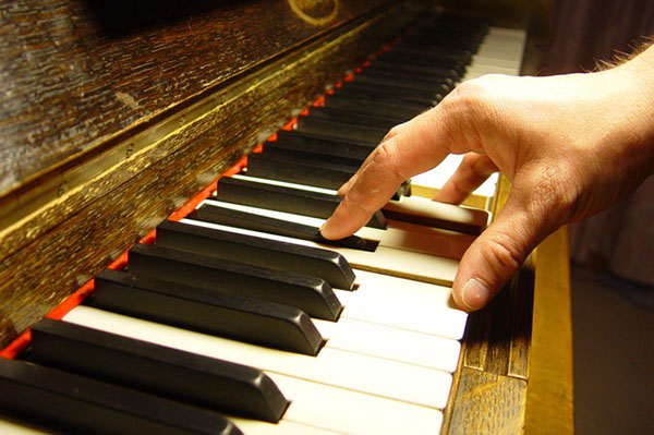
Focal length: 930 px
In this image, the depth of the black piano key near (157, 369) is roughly three hundred ten millimetres.
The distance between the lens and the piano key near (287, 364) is three hundred twenty-six millimetres.
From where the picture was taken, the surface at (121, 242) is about three hundred seventy-seven millimetres away.
